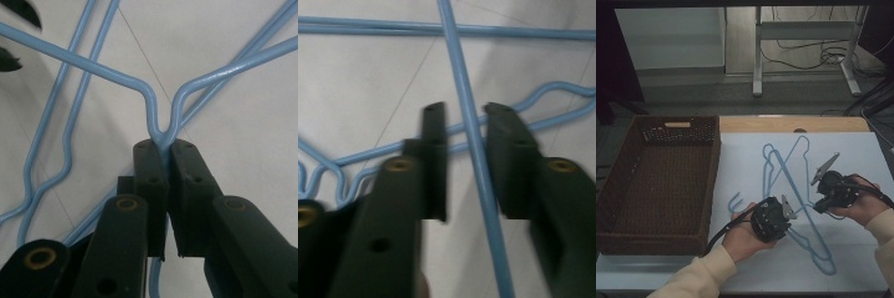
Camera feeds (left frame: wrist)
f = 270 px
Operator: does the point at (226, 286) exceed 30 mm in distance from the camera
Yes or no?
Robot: yes
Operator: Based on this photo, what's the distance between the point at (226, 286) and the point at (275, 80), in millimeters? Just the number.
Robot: 146
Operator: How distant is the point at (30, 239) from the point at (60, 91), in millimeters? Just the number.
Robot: 98
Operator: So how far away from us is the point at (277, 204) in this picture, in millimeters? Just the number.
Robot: 171
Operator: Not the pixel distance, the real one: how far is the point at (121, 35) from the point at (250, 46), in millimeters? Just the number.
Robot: 82
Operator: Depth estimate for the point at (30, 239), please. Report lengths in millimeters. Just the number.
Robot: 171
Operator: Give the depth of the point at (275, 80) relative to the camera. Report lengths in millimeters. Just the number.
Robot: 172
